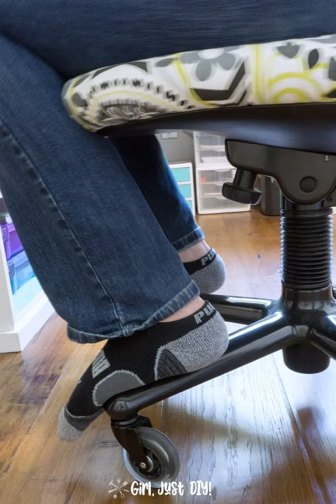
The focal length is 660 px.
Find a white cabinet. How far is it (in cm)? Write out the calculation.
Position in the image: (213, 174)
Opposite edges: (205, 133), (220, 212)
Size in the image = √((220 - 205)² + (212 - 133)²) = 80 px
Actual size ≈ 35.7 cm
Distance = focal length × actual size / size in the image = 660 × 35.7 / 80 = 294.5 cm
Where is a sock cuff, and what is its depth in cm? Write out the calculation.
Position in the image: (182, 324)
Opposite edges: (150, 338), (216, 310)
Size in the image = √((216 - 150)² + (338 - 310)²) = 72 px
Actual size ≈ 8.9 cm
Distance = focal length × actual size / size in the image = 660 × 8.9 / 72 = 81.6 cm
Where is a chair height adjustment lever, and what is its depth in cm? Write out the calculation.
Position in the image: (242, 188)
Opposite edges: (224, 183), (261, 194)
Size in the image = √((261 - 224)² + (194 - 183)²) = 39 px
Actual size ≈ 5.3 cm
Distance = focal length × actual size / size in the image = 660 × 5.3 / 39 = 89.7 cm
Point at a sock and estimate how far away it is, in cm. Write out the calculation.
Position in the image: (143, 364)
Opposite edges: (59, 415), (222, 319)
Size in the image = √((222 - 59)² + (415 - 319)²) = 189 px
Actual size ≈ 24.2 cm
Distance = focal length × actual size / size in the image = 660 × 24.2 / 189 = 84.5 cm
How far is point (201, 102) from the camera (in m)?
0.741
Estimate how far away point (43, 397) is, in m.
1.139
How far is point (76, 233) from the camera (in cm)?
79.5
